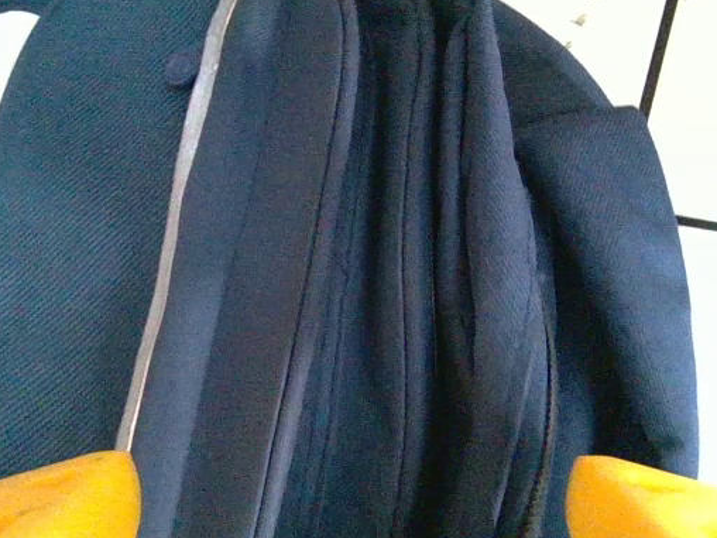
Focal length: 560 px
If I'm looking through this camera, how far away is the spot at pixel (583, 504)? Approx. 8.9cm
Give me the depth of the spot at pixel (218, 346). Approx. 15.4cm
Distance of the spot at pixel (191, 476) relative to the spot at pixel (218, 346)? Approx. 3.5cm
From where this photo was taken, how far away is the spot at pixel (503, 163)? Approx. 13.6cm
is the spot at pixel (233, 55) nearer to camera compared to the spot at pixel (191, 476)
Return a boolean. False
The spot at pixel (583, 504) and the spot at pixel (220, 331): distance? Approx. 10.2cm
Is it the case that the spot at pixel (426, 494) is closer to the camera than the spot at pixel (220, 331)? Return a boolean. True
